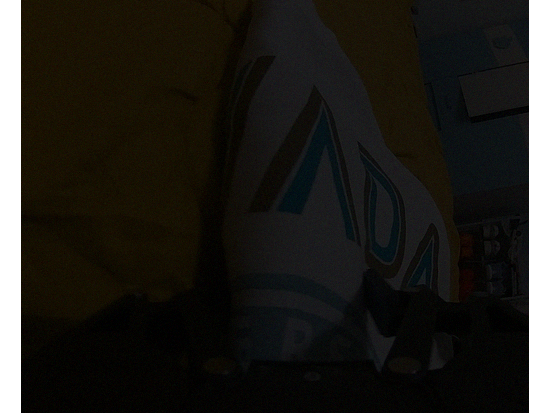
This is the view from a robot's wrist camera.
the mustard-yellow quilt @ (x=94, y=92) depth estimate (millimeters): 87
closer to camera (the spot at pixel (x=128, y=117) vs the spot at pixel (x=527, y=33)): spot at pixel (x=128, y=117)
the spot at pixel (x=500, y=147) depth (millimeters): 1320
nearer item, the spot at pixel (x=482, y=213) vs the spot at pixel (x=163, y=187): spot at pixel (x=163, y=187)
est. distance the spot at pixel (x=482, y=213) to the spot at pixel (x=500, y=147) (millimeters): 473
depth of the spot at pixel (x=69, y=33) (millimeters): 78
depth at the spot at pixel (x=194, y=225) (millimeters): 117
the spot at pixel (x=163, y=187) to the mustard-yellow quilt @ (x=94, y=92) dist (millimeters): 42
